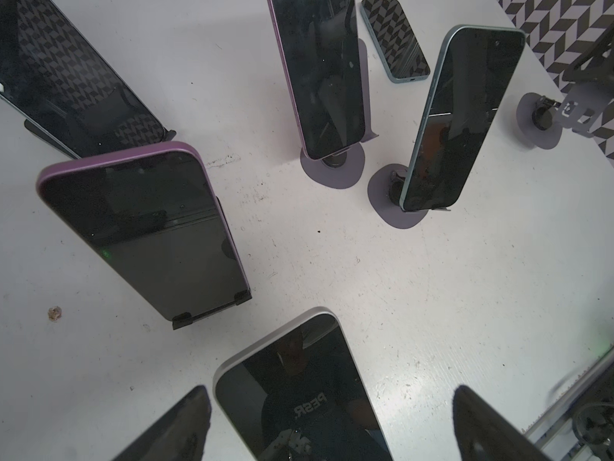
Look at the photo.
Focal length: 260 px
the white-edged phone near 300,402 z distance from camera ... 5.6 in
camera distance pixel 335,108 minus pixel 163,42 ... -4.4 in
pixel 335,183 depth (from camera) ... 13.2 in
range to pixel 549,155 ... 16.0 in
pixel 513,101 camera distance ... 17.2 in
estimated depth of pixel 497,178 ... 14.8 in
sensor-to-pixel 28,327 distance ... 9.6 in
